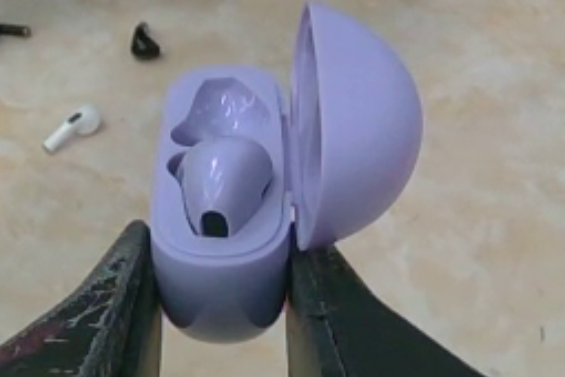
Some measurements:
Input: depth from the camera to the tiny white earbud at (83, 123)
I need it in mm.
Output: Somewhere near 426 millimeters.
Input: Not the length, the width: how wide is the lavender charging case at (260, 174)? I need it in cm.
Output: Close to 4.6 centimeters.
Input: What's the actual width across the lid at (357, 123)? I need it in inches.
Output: Close to 0.7 inches.
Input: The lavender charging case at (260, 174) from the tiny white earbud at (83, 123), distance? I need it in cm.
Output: Estimated: 31.3 centimeters.
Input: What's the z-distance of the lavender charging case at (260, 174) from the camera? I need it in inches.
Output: It's 4.9 inches away.
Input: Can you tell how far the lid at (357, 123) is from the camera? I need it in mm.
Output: I'd estimate 116 millimeters.
